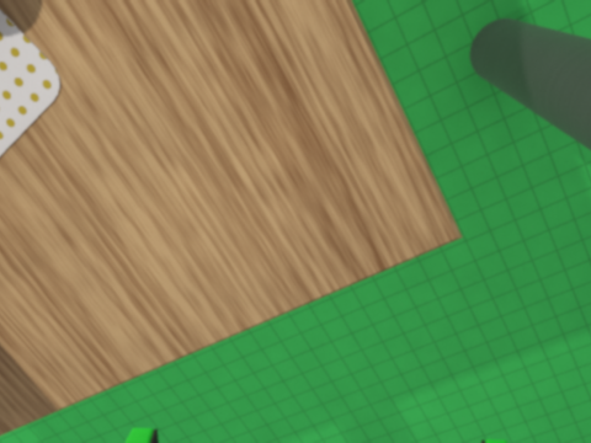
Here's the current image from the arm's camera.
Question: How far is the point at <239, 137> from me, looking through this camera? Roughly is fine.
Answer: Estimated at 23 centimetres.

Question: How far is the point at <12, 150> from me, looking through this camera? Roughly is fine.
Answer: Estimated at 24 centimetres.

Question: How far is the point at <40, 211> from me, looking through this camera? Roughly is fine.
Answer: Estimated at 25 centimetres.

Question: How far is the point at <132, 337> from me, looking through this camera? Roughly is fine.
Answer: Estimated at 28 centimetres.

Question: How far is the point at <241, 241> from me, looking through this camera? Roughly is fine.
Answer: Estimated at 25 centimetres.

